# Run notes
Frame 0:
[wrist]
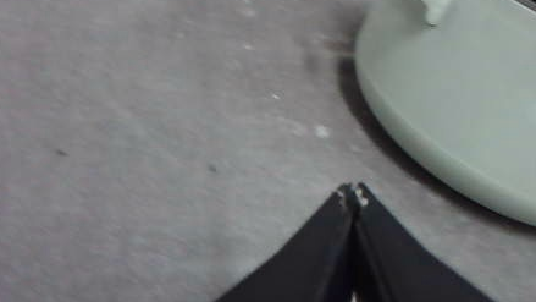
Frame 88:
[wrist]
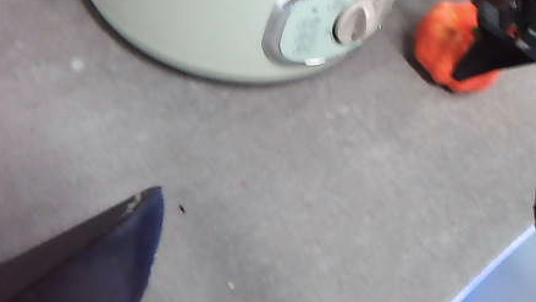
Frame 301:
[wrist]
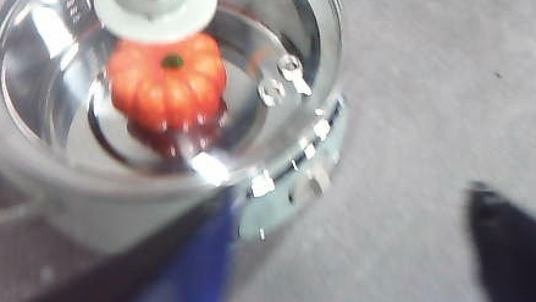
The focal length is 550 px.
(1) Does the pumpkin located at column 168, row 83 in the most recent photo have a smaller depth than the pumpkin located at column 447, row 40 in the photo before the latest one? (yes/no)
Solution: yes
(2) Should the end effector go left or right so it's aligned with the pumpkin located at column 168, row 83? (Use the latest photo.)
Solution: left
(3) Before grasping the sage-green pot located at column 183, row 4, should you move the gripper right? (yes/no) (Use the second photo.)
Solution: no
